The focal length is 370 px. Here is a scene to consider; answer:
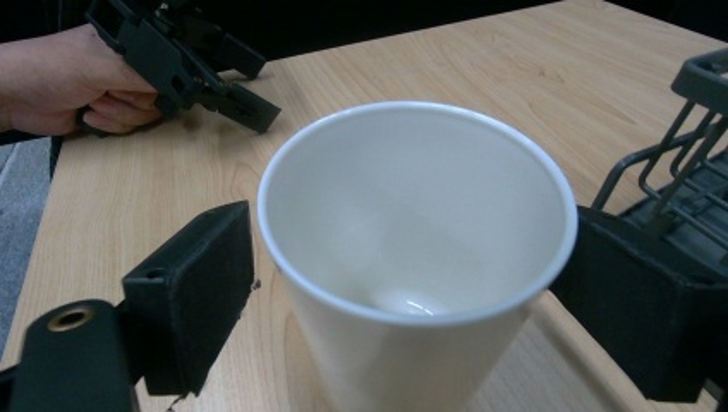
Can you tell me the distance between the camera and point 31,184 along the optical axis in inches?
48.43

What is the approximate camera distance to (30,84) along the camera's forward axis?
0.25 m

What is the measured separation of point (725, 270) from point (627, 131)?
146mm

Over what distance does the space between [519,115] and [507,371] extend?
202 millimetres

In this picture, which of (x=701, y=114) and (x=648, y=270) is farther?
(x=701, y=114)

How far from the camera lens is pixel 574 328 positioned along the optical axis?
16.6 cm

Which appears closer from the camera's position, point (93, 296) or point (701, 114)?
point (93, 296)

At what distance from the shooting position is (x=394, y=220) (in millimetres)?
133

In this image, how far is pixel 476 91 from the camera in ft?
1.04

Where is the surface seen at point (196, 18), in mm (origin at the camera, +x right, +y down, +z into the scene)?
(-129, -145, 287)

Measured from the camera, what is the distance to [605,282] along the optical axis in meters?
0.07

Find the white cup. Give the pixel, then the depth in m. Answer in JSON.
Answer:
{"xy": [416, 258], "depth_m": 0.142}

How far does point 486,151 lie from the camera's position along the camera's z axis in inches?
4.33

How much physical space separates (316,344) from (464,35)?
400 mm

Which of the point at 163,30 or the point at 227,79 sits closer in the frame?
the point at 163,30

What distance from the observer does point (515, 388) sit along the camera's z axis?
150 millimetres

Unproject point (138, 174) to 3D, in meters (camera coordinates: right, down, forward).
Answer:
(-0.156, -0.022, 0.257)

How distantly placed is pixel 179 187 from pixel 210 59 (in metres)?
0.14
